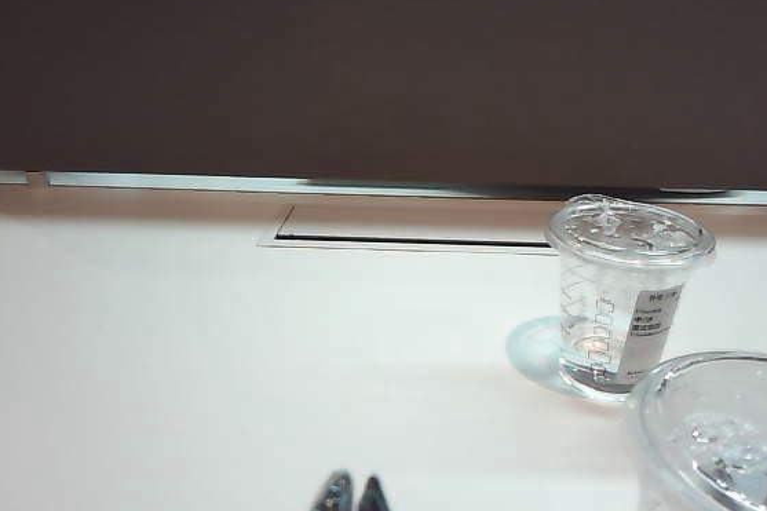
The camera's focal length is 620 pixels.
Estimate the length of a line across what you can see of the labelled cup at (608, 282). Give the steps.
Real span ≈ 12.7 cm
Opposite edges: (562, 376), (648, 203)
Apparent span = √((648 - 562)² + (376 - 203)²) = 193 px
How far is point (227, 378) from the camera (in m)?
0.419
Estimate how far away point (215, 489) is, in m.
0.330
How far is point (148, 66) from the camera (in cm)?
67.5
